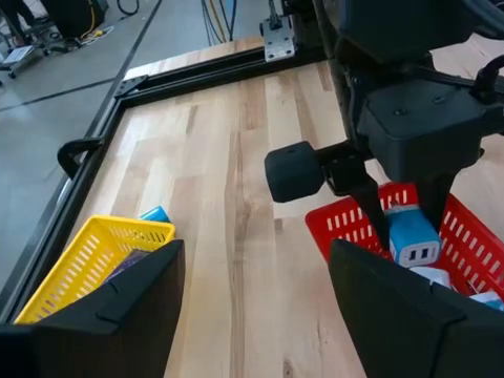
<question>Holding the gripper in place, does the red basket near column 483, row 266 have to shift left to align with it horizontally? Answer yes or no.</question>
<answer>Yes</answer>
<question>In this view, are the fingertips located to the left of the blue-and-white plug block near column 413, row 236? Answer yes or no.</question>
<answer>Yes</answer>
<question>Would going 9cm forward leave the gripper's fingertips short of the red basket near column 483, row 266? Answer yes or no.</question>
<answer>Yes</answer>
